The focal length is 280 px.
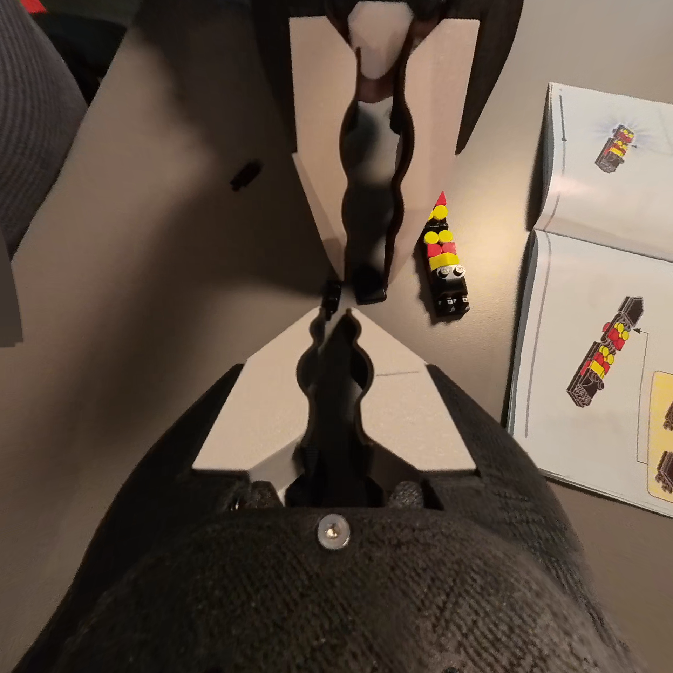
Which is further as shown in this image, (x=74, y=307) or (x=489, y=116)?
(x=489, y=116)

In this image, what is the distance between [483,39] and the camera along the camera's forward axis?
10.3 centimetres

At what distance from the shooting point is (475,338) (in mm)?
152

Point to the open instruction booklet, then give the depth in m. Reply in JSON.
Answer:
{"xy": [597, 277], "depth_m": 0.154}

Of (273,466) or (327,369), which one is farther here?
(327,369)

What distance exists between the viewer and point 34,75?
169mm

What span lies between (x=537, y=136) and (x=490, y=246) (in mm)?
97

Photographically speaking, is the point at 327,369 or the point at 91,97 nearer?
the point at 327,369

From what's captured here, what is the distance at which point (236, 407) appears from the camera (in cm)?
8.0

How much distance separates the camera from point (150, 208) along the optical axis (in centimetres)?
17.8

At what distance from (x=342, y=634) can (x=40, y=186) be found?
0.883ft

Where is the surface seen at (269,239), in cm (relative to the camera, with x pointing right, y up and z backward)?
(-4.0, 5.8, -17.1)

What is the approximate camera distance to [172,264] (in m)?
0.17

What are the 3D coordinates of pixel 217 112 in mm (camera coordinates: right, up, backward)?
(-85, 160, -201)

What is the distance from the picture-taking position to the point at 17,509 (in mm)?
130

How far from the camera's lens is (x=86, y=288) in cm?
16.2

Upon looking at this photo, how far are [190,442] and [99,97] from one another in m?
0.28

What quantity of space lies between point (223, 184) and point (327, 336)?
12.4 centimetres
